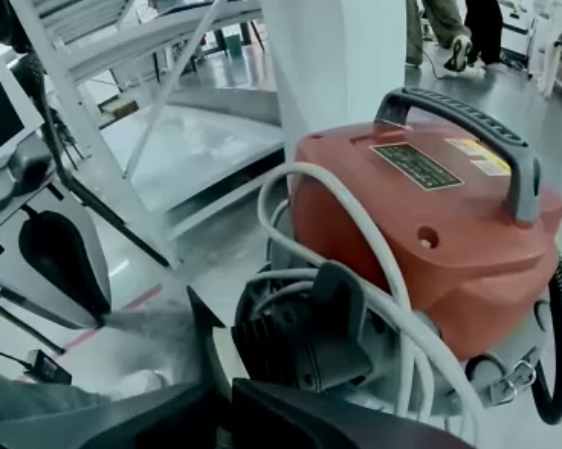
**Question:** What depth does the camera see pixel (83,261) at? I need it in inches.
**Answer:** It's about 5.3 in away.

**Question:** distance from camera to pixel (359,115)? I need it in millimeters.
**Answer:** It's roughly 494 mm from the lens.

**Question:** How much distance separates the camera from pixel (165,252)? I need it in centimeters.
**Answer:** I'd estimate 61.8 cm.

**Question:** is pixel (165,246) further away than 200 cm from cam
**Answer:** no

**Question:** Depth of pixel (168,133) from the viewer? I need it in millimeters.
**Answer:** I'd say 1007 mm.

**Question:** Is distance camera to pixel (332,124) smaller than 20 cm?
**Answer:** no

